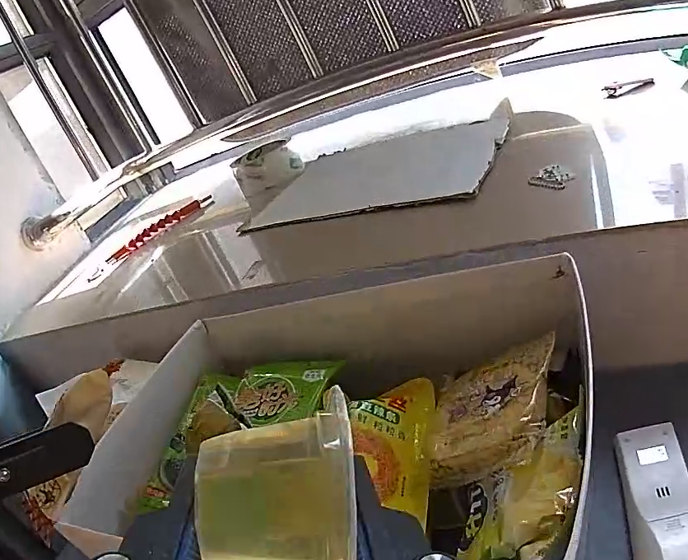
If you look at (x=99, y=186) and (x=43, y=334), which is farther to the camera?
(x=99, y=186)

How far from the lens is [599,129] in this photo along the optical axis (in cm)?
44.5

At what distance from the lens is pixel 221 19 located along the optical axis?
0.74m

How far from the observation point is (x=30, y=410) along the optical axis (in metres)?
0.61

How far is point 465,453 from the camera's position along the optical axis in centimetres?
25.6

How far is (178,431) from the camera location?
345 millimetres

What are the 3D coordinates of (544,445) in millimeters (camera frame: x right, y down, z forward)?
(105, 80, 234)

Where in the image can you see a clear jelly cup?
[280, 497]

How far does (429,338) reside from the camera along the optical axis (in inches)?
13.52

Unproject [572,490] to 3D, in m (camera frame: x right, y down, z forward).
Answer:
(0.108, 0.091, 0.200)

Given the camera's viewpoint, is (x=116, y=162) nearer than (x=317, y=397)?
No

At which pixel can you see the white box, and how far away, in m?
[395, 316], 0.344 m

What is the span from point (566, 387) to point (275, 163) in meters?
0.50

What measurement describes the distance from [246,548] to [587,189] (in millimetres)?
357

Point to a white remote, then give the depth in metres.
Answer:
(662, 530), 0.209 metres

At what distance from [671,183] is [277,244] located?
13.98 inches

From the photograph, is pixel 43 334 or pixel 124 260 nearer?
pixel 43 334

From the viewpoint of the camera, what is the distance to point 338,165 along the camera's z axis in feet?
2.06

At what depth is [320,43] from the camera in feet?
2.38

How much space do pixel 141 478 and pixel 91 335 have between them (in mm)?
270
